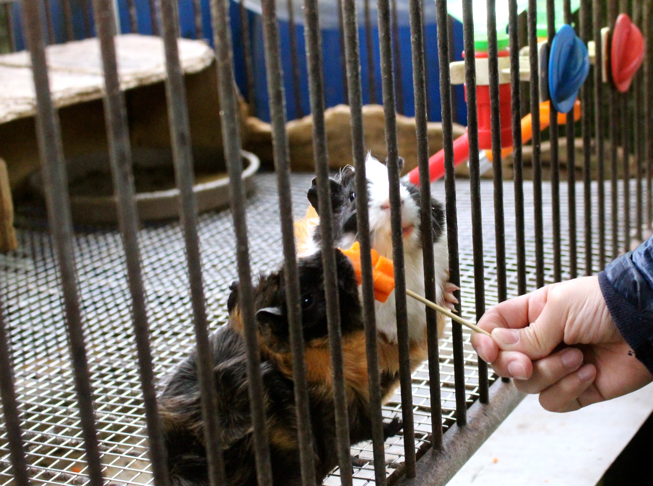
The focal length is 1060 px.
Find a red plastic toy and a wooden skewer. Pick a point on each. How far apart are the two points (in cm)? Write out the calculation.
Red plastic toy: pixel (625, 52), depth ≈ 104.4 cm
Wooden skewer: pixel (447, 312), depth ≈ 69.2 cm
Offset across the image ≈ 32.0 cm
Depth offset = 104.4 - 69.2 = 35.2 cm
Distance = sqrt(offset across the image^2 + depth offset^2) = sqrt(32.0^2 + 35.2^2) = 47.6 cm
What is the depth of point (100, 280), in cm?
121.0
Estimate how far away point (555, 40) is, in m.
0.866
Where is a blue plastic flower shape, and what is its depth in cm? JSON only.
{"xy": [567, 69], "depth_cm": 88.2}
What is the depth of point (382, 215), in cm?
76.5
